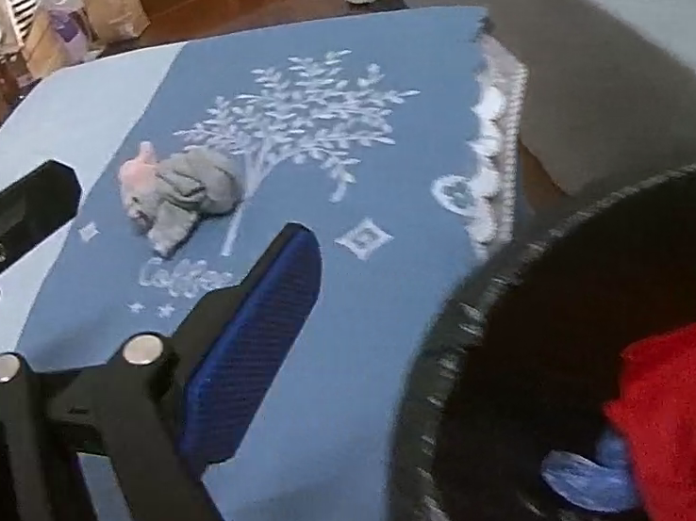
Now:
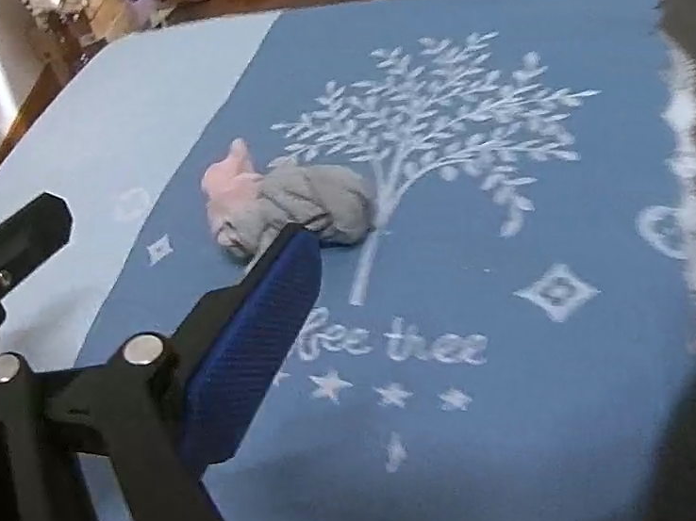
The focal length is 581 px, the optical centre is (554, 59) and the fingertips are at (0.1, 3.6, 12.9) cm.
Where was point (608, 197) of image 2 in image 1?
[411, 169]
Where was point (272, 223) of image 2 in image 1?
[165, 197]
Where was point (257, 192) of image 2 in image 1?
[155, 175]
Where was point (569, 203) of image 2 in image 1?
[381, 176]
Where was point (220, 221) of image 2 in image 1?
[129, 198]
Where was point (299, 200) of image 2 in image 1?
[183, 178]
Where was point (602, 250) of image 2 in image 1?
[400, 207]
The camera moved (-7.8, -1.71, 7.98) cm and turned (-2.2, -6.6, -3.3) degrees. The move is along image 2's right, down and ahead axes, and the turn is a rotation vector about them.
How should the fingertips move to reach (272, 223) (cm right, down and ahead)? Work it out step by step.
Same point in image 1: (165, 197)
Lens distortion: too large to triangulate
Depth by eye: about 24.8 cm
Right of the camera: about -13.6 cm
Down from the camera: about 7.9 cm
From the fingertips = (right, down, depth) - fingertips = (-13.6, 7.9, 24.8) - (0.1, 3.6, 12.9) = (-13.7, 4.3, 11.9) cm
Between the fingers? no
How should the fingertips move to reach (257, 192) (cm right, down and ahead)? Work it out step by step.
Same point in image 1: (155, 175)
Lens distortion: too large to triangulate
Depth by eye: about 25.7 cm
Right of the camera: about -14.8 cm
Down from the camera: about 6.6 cm
From the fingertips = (right, down, depth) - fingertips = (-14.8, 6.6, 25.7) - (0.1, 3.6, 12.9) = (-14.9, 3.0, 12.8) cm
Between the fingers? no
